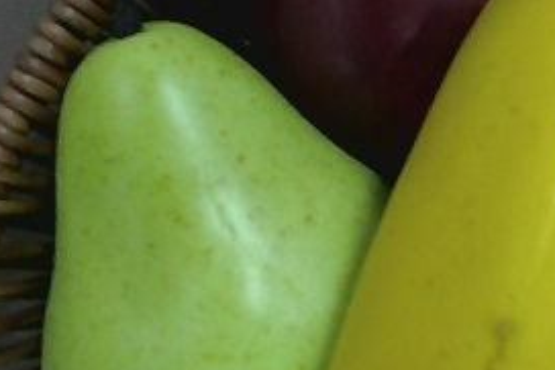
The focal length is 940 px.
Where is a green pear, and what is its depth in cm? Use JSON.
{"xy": [217, 223], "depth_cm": 14.7}
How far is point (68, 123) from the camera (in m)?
0.156
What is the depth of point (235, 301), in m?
0.145
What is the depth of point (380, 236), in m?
0.139
